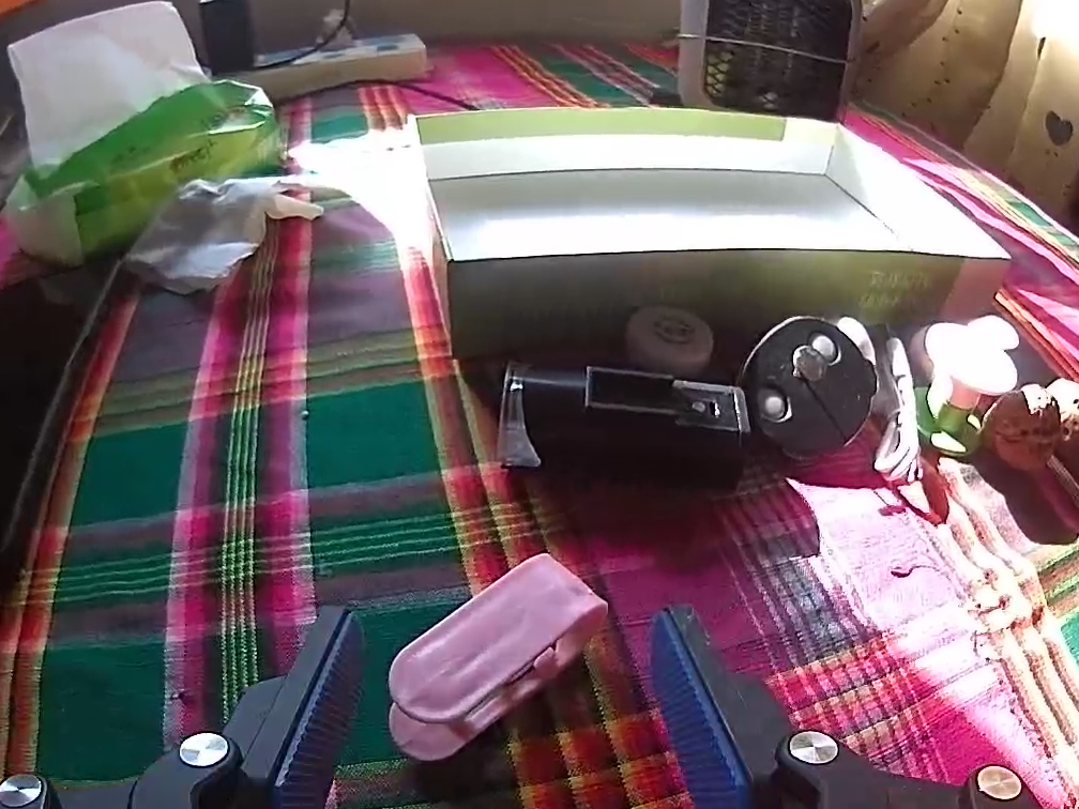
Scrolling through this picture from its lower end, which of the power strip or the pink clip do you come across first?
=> The pink clip
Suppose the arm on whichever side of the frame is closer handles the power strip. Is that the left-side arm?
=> Yes
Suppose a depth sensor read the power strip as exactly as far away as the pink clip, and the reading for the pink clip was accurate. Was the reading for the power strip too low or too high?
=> Too low
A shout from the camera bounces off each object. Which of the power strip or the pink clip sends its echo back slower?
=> The power strip
